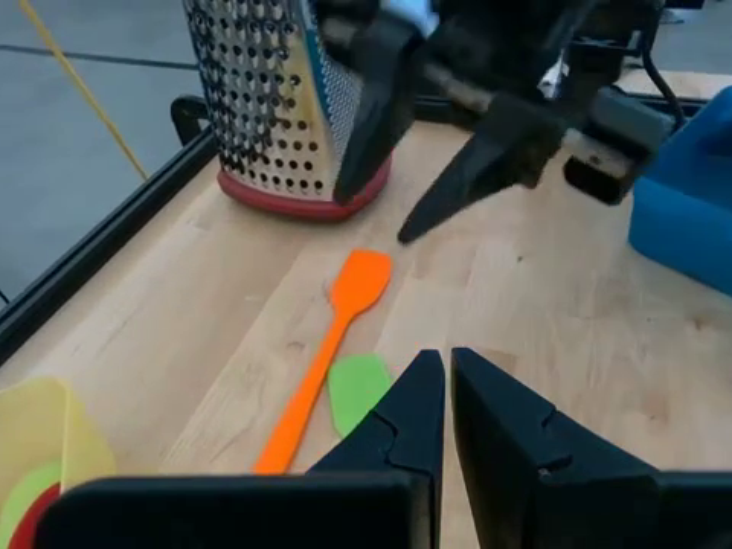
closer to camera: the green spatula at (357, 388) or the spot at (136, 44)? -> From the camera's viewpoint, the closer of the green spatula at (357, 388) and the spot at (136, 44) is the green spatula at (357, 388).
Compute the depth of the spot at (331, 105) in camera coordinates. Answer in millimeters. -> The camera is separated from the spot at (331, 105) by 375 mm.
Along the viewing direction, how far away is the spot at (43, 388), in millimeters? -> From the viewpoint of this photo, the spot at (43, 388) is 270 mm away.
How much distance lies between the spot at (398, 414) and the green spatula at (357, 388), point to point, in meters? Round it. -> Going straight from the spot at (398, 414) to the green spatula at (357, 388) covers 0.25 m.
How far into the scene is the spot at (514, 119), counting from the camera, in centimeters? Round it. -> In this image, the depth of the spot at (514, 119) is roughly 20 cm.
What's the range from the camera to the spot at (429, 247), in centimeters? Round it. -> The distance between the lens and the spot at (429, 247) is 41 cm.
